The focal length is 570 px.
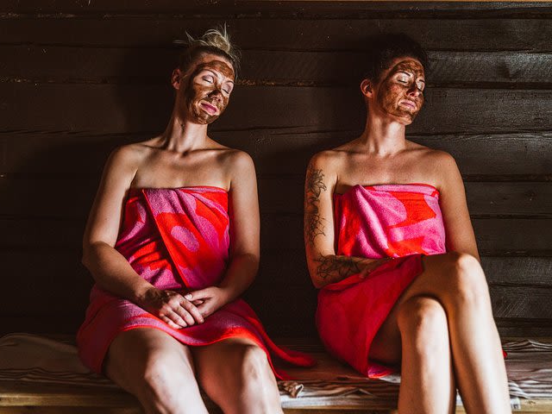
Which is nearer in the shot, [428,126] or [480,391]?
[480,391]

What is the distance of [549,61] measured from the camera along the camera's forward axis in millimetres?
2227

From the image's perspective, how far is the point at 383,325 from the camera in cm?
161

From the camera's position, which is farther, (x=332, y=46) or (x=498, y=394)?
(x=332, y=46)

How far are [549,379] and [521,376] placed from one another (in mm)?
76

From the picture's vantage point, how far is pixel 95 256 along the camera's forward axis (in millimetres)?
1826

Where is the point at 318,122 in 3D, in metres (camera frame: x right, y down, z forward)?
(0.17, -0.34, 2.26)

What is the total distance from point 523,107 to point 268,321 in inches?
51.7

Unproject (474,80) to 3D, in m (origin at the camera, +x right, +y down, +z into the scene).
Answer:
(0.79, -0.50, 2.24)

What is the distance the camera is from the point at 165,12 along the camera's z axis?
90.2 inches

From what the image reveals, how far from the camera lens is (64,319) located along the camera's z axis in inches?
90.2

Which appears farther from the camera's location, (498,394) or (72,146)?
(72,146)

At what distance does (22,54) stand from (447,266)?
6.07 feet

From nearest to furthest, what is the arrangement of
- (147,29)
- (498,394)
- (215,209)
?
(498,394) < (215,209) < (147,29)

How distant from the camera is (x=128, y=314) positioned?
1.60 m

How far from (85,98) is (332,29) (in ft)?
3.37

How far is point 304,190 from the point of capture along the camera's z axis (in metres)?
2.13

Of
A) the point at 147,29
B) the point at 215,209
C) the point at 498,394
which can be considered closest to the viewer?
the point at 498,394

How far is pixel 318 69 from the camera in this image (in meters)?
2.26

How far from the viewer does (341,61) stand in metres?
2.25

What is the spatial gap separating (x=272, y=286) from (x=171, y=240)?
0.56 m

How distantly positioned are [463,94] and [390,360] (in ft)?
3.76

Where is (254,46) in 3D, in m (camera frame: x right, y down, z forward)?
(-0.08, -0.64, 2.28)
